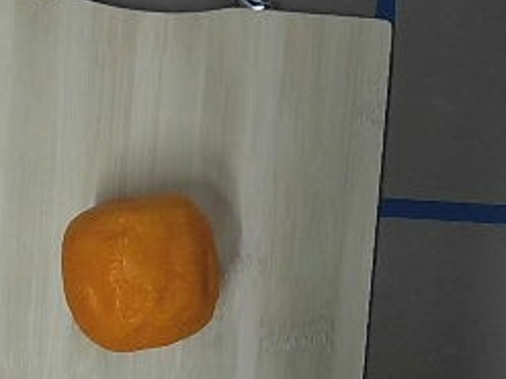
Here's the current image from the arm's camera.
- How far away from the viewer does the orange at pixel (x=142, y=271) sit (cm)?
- The orange at pixel (x=142, y=271) sits about 41.3 centimeters away.
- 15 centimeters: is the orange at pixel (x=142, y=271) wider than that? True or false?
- false
